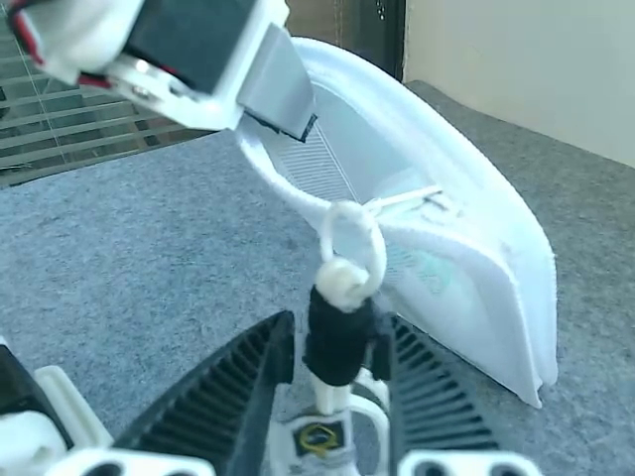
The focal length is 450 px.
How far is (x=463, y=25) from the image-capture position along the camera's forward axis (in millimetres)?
658

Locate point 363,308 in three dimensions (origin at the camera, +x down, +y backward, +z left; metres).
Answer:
(0.019, -0.118, -0.009)

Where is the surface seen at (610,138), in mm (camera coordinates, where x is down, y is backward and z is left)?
(-114, -511, -319)

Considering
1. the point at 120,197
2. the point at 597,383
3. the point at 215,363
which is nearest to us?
the point at 215,363

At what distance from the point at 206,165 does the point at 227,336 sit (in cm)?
30.3

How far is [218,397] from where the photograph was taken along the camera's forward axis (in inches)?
3.83

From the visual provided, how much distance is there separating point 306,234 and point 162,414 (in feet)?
1.076

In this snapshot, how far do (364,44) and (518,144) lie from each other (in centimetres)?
37.5

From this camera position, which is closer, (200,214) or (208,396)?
(208,396)

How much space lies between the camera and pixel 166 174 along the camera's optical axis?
542 millimetres

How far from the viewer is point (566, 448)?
0.233m

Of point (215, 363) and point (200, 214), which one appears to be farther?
point (200, 214)

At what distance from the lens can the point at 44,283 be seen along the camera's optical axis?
1.237 feet

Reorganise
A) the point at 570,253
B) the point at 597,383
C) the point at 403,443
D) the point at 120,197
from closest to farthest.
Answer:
the point at 403,443 → the point at 597,383 → the point at 570,253 → the point at 120,197

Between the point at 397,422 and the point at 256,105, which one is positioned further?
the point at 256,105

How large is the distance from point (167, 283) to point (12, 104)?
0.502m

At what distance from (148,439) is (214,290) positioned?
10.97 inches

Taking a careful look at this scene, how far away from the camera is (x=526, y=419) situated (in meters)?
0.249

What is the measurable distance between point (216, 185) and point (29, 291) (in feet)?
0.689

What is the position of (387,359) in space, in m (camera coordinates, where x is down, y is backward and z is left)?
(0.030, -0.112, -0.014)

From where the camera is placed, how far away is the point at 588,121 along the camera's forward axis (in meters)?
0.530

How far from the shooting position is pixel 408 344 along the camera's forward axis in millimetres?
115

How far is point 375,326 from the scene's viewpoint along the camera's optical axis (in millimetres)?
122
